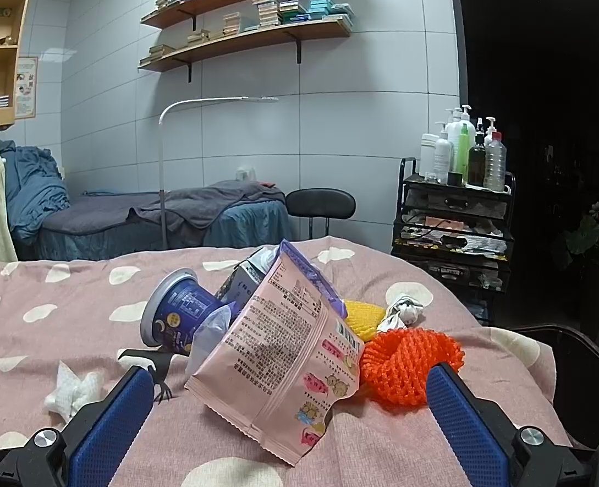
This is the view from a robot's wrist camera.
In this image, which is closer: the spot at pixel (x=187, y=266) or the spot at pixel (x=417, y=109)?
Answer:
That would be the spot at pixel (x=187, y=266).
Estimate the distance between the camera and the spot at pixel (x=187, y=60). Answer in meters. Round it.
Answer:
Maybe 1.7 m.
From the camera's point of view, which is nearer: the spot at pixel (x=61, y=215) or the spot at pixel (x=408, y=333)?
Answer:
The closer one is the spot at pixel (x=408, y=333).
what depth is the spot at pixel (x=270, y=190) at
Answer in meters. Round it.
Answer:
Roughly 1.5 m from the viewpoint.
